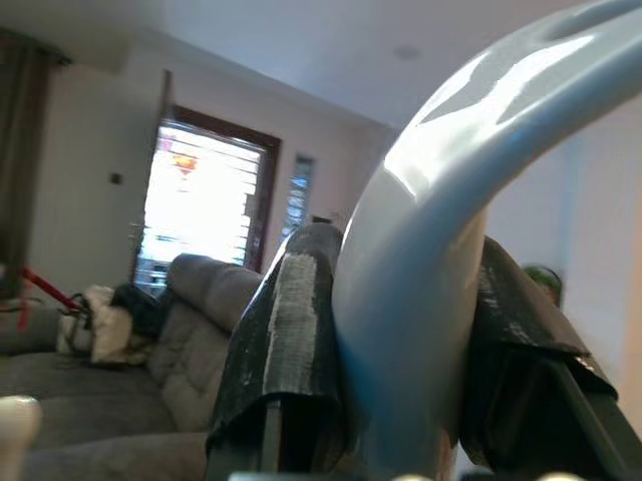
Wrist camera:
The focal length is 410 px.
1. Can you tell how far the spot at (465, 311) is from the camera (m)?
0.058m
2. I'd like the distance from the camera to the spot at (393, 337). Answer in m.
0.057m
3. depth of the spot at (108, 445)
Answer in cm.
87.9cm
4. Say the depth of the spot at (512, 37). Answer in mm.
64mm
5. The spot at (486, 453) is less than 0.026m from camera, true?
no
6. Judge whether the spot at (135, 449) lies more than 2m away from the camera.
no
